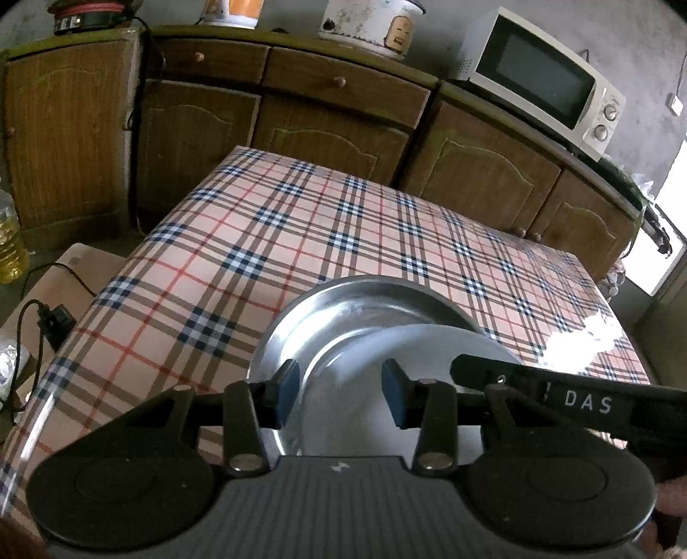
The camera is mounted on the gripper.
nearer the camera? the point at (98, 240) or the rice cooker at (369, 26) rice cooker at (369, 26)
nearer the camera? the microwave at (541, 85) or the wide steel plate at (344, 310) wide steel plate
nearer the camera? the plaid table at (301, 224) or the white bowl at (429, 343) white bowl
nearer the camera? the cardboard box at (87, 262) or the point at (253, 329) point at (253, 329)
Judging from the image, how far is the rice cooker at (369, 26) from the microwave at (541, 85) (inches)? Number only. 18.4
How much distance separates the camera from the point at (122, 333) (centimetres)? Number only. 20.6
